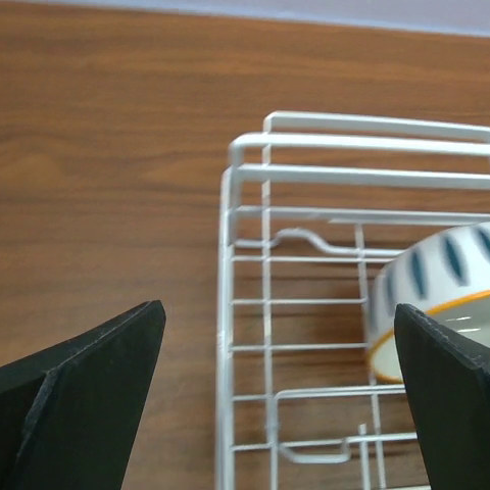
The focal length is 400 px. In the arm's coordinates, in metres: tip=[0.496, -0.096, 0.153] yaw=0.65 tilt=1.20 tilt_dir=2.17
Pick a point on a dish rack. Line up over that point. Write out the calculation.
Dish rack: pixel (359, 446)
Where the gripper would land: (261, 351)
Gap right in the image: about 0.067 m
Gap up in the image: about -0.060 m
Image right, in the arm's axes = (cos(yaw), sin(yaw)) = (cos(0.65), sin(0.65)) = (0.796, 0.605)
Image up, in the arm's axes = (-sin(yaw), cos(yaw)) = (-0.605, 0.796)
Move = gap right * image right + gap up * image up = 0.067 * (0.796, 0.605) + (-0.060) * (-0.605, 0.796) = (0.090, -0.007) m
Goal = tip + move = (0.496, -0.096) + (0.090, -0.007) = (0.586, -0.103) m
Length of the move = sqrt(0.090^2 + (-0.007)^2) = 0.090 m
Lined up to begin with (within 0.02 m)? 0.090 >= 0.02, so no
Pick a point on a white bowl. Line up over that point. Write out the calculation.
White bowl: pixel (480, 278)
Where the gripper would land: (261, 351)
Gap right in the image: about 0.075 m
Gap up in the image: about 0.012 m
Image right, in the arm's axes = (cos(yaw), sin(yaw)) = (cos(0.65), sin(0.65)) = (0.796, 0.605)
Image up, in the arm's axes = (-sin(yaw), cos(yaw)) = (-0.605, 0.796)
Move = gap right * image right + gap up * image up = 0.075 * (0.796, 0.605) + 0.012 * (-0.605, 0.796) = (0.052, 0.055) m
Goal = tip + move = (0.496, -0.096) + (0.052, 0.055) = (0.548, -0.041) m
Length of the move = sqrt(0.052^2 + 0.055^2) = 0.076 m
Lined up to begin with (within 0.02 m)? 0.076 >= 0.02, so no
